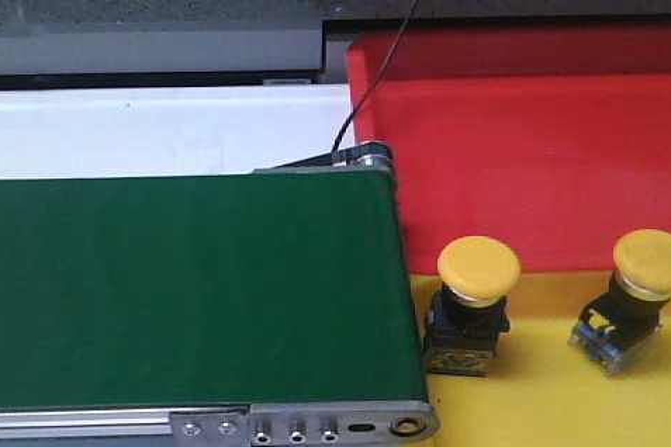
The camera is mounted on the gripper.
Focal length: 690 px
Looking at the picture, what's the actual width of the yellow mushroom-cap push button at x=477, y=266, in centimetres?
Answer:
approx. 3.7 centimetres
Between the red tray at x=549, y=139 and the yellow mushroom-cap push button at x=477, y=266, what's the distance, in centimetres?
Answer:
approx. 23.3 centimetres
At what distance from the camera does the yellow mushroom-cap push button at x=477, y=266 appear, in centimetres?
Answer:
approx. 32.6 centimetres
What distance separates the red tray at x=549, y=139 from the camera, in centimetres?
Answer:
approx. 50.6 centimetres
